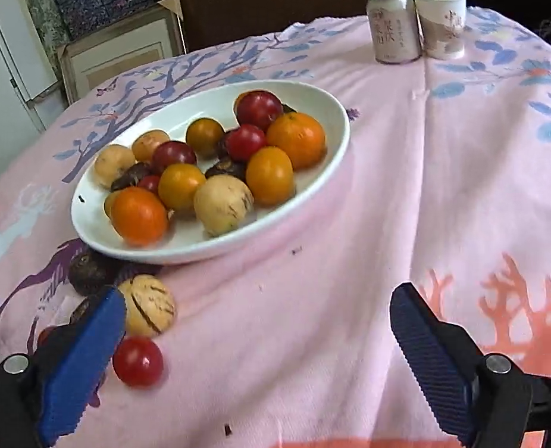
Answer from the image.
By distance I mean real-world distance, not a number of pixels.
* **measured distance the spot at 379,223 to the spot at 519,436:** 19.6 cm
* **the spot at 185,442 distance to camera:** 16.3 cm
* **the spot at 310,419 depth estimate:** 15.8 cm
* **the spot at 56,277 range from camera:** 28.6 cm
